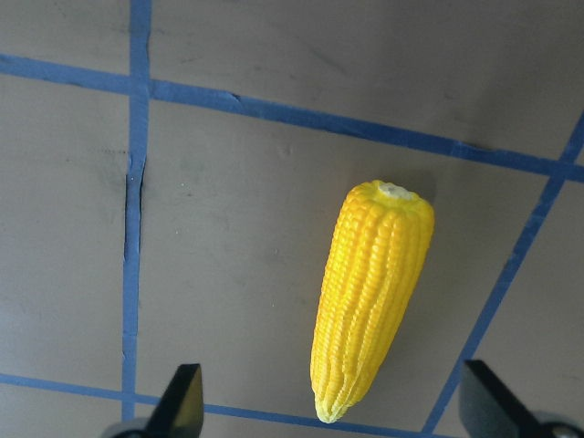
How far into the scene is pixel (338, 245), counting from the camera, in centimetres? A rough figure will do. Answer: around 23 cm
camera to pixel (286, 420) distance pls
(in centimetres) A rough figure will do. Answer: around 34 cm
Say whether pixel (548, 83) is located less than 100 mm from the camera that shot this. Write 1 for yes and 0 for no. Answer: 0
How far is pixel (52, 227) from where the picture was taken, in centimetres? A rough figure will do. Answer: around 26 cm
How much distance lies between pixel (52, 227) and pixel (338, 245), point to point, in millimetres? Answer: around 176 mm
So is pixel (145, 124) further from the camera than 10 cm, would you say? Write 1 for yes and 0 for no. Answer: 1
